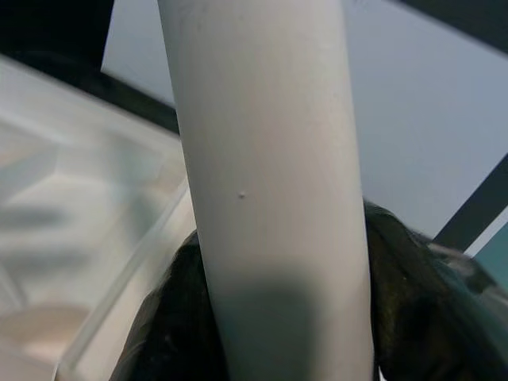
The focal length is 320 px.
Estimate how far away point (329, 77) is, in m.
0.059
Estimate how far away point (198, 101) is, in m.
0.059
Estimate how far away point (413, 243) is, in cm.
6.1
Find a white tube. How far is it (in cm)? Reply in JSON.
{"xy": [259, 75], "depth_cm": 5.6}
